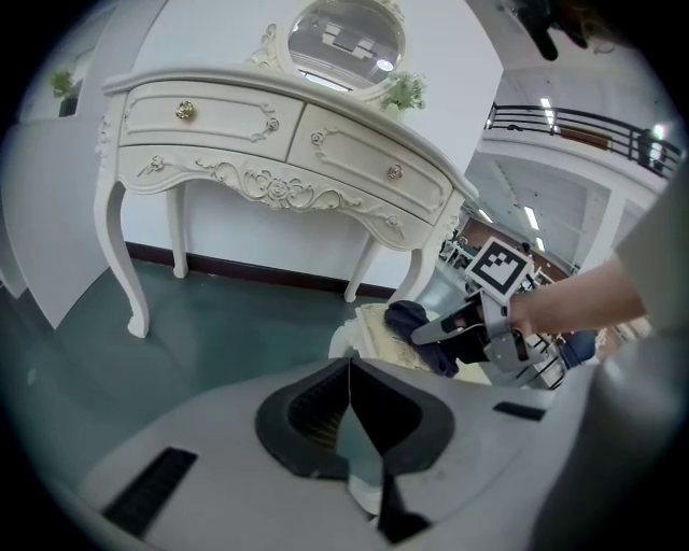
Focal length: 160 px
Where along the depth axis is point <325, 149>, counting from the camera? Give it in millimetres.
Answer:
261
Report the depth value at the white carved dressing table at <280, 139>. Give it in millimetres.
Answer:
231
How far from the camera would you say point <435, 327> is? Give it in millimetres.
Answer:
209
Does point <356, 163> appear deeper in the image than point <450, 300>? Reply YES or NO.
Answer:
NO
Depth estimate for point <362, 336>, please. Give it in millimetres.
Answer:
301
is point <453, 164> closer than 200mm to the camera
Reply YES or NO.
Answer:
NO
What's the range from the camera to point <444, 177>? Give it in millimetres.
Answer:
317
